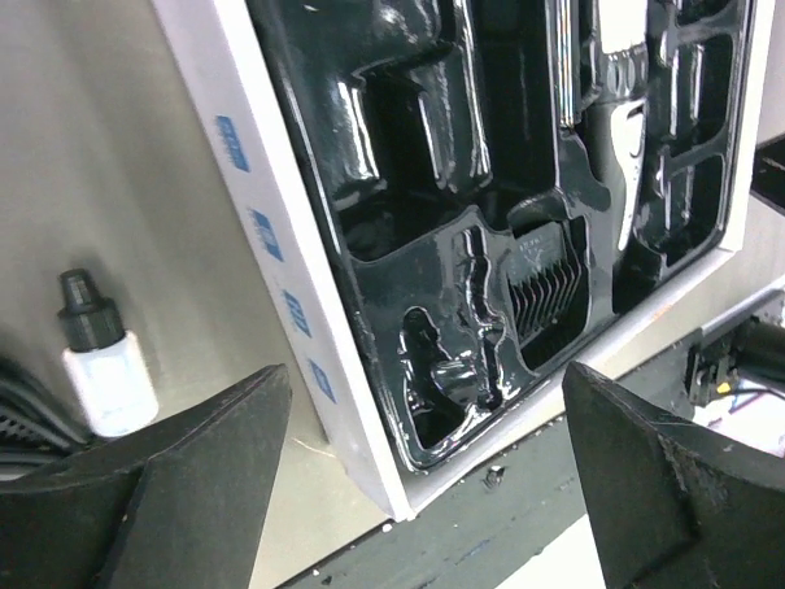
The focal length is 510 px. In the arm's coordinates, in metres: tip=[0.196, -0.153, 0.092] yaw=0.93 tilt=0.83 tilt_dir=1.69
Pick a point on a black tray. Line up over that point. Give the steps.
Black tray: at (389, 156)
Where the gripper would land: (376, 349)
Gap right in the picture ≈ 0.033 m
Gap up in the picture ≈ 0.060 m
Picture right, in the arm's axes = (cos(yaw), sin(yaw)) = (cos(0.93), sin(0.93)) = (0.598, 0.802)
Picture up, in the arm's axes = (-sin(yaw), cos(yaw)) = (-0.802, 0.598)
Move = gap right × picture right + gap up × picture up = 0.033 × (0.598, 0.802) + 0.060 × (-0.802, 0.598) = (-0.028, 0.062) m
Target = tip + move = (0.196, -0.153) + (-0.028, 0.062) = (0.168, -0.091) m
Distance to move = √((-0.028)² + 0.062²) = 0.068 m
Lined up before moving (within 0.02 m)? 0.068 ≥ 0.02, so no
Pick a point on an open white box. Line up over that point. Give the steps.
Open white box: at (279, 279)
Where the gripper would land: (376, 349)
Gap right in the picture ≈ -0.020 m
Gap up in the picture ≈ 0.021 m
Picture right, in the arm's axes = (cos(yaw), sin(yaw)) = (cos(0.93), sin(0.93)) = (0.598, 0.802)
Picture up, in the arm's axes = (-sin(yaw), cos(yaw)) = (-0.802, 0.598)
Move = gap right × picture right + gap up × picture up = -0.020 × (0.598, 0.802) + 0.021 × (-0.802, 0.598) = (-0.029, -0.003) m
Target = tip + move = (0.196, -0.153) + (-0.029, -0.003) = (0.167, -0.156) m
Distance to move = √((-0.029)² + (-0.003)²) = 0.029 m
Lined up before moving (within 0.02 m)? 0.029 ≥ 0.02, so no
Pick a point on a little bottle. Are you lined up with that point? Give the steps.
Little bottle: at (101, 370)
Where the gripper would land: (376, 349)
Gap right in the picture ≈ -0.076 m
Gap up in the picture ≈ 0.000 m
Picture right, in the arm's axes = (cos(yaw), sin(yaw)) = (cos(0.93), sin(0.93)) = (0.598, 0.802)
Picture up, in the arm's axes = (-sin(yaw), cos(yaw)) = (-0.802, 0.598)
Move = gap right × picture right + gap up × picture up = -0.076 × (0.598, 0.802) + 0.000 × (-0.802, 0.598) = (-0.045, -0.061) m
Target = tip + move = (0.196, -0.153) + (-0.045, -0.061) = (0.151, -0.214) m
Distance to move = √((-0.045)² + (-0.061)²) = 0.076 m
Lined up (within 0.02 m)? 0.076 ≥ 0.02, so no
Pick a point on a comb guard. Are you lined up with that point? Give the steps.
Comb guard: at (543, 279)
Where the gripper would land: (376, 349)
Gap right in the picture ≈ 0.094 m
Gap up in the picture ≈ 0.006 m
Picture right, in the arm's axes = (cos(yaw), sin(yaw)) = (cos(0.93), sin(0.93)) = (0.598, 0.802)
Picture up, in the arm's axes = (-sin(yaw), cos(yaw)) = (-0.802, 0.598)
Move = gap right × picture right + gap up × picture up = 0.094 × (0.598, 0.802) + 0.006 × (-0.802, 0.598) = (0.051, 0.079) m
Target = tip + move = (0.196, -0.153) + (0.051, 0.079) = (0.247, -0.074) m
Distance to move = √(0.051² + 0.079²) = 0.094 m
Lined up (within 0.02 m)? 0.094 ≥ 0.02, so no
